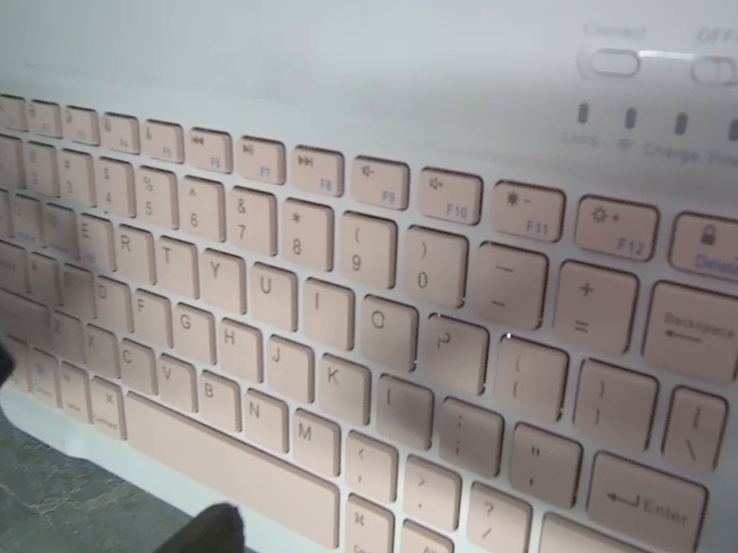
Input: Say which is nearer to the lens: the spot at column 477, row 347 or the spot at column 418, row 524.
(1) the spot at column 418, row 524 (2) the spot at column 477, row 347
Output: (2) the spot at column 477, row 347
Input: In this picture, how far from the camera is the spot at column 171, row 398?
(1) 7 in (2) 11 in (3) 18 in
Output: (1) 7 in
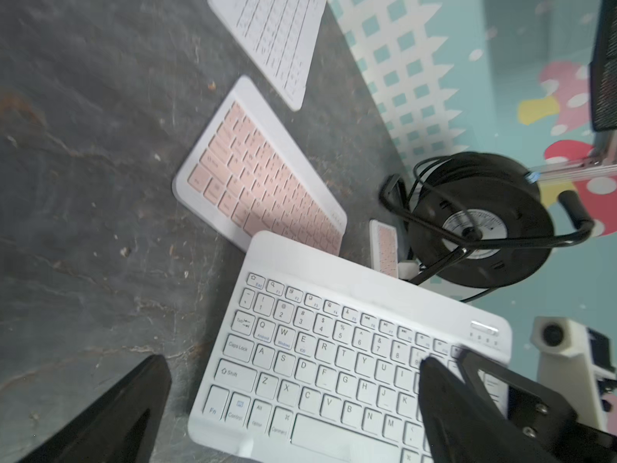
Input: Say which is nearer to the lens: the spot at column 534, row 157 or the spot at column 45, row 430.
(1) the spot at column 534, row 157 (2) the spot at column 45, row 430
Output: (2) the spot at column 45, row 430
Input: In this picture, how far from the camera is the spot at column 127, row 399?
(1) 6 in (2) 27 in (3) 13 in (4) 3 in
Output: (4) 3 in
